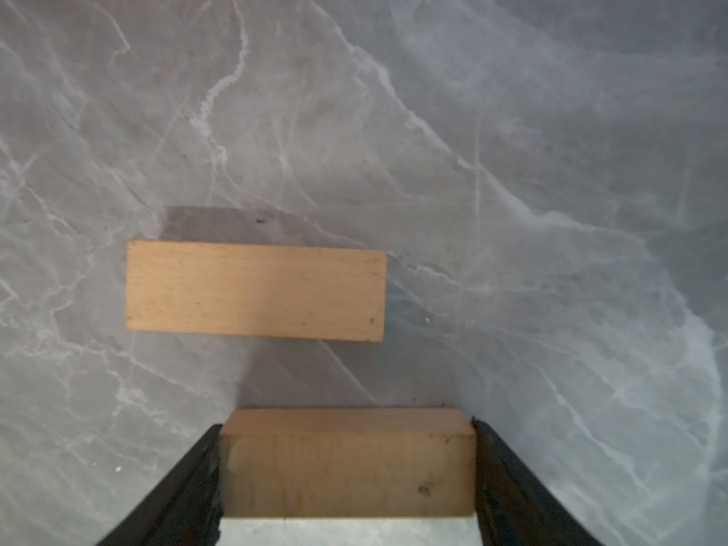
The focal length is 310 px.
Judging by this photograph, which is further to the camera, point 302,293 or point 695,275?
point 695,275

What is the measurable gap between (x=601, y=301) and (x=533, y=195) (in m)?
0.04

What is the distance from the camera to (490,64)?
0.10m

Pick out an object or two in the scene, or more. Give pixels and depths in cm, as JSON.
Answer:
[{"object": "table", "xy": [537, 189], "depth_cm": 10.4}, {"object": "loose tan bar", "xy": [255, 290], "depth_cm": 8.6}, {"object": "held tan bar", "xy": [348, 473], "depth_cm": 8.8}]

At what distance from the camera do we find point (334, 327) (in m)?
0.09

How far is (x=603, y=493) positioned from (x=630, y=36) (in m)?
0.14

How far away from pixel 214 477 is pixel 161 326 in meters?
0.04

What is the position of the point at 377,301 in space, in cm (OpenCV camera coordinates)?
(0.4, 0.8, 8.8)

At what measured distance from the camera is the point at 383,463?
0.290 ft

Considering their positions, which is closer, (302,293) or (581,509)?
(302,293)

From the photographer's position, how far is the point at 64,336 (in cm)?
9.9

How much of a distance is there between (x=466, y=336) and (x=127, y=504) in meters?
0.13

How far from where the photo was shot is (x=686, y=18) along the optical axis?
0.339 ft

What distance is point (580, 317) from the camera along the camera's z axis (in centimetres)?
10.6

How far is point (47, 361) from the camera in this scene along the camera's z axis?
0.10 meters

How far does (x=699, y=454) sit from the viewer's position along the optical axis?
0.11 meters

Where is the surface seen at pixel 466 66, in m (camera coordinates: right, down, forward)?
(0.033, -0.064, 0.101)
